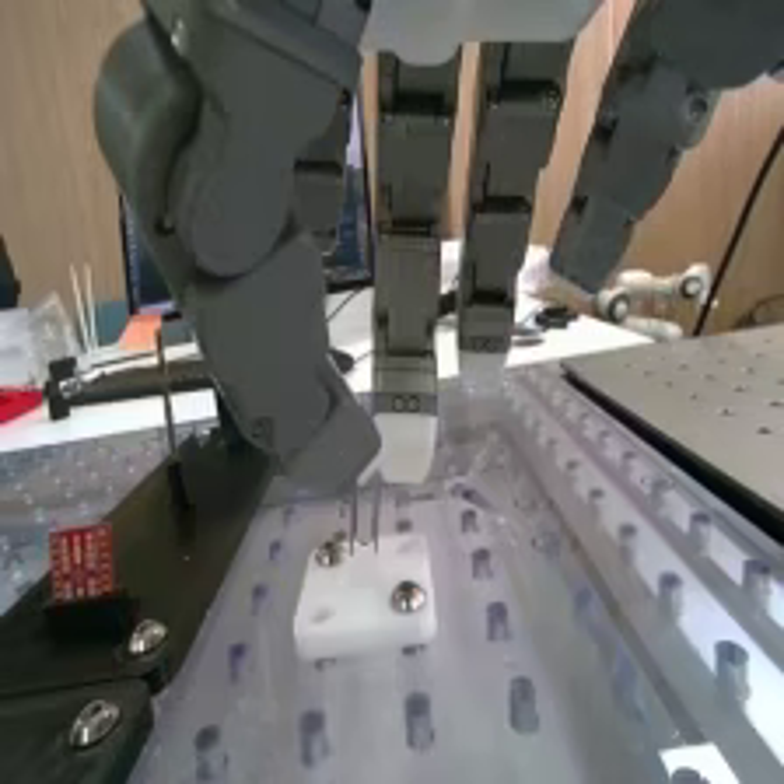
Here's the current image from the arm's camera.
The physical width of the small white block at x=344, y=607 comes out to 39 mm.
